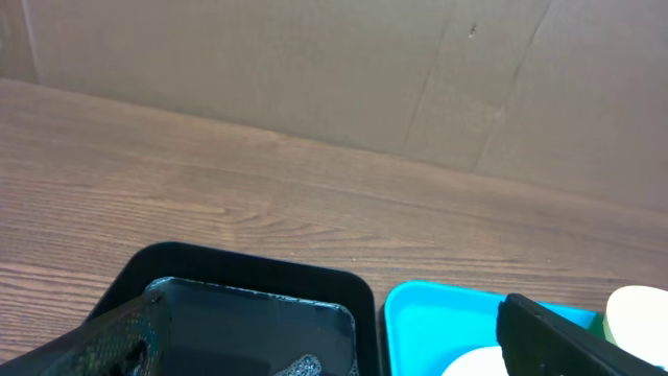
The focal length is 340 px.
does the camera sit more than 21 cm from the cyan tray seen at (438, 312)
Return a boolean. True
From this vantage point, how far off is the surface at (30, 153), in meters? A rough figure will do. Approx. 0.40 m.
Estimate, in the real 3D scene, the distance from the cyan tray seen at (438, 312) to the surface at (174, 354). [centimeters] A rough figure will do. Approx. 23 cm.
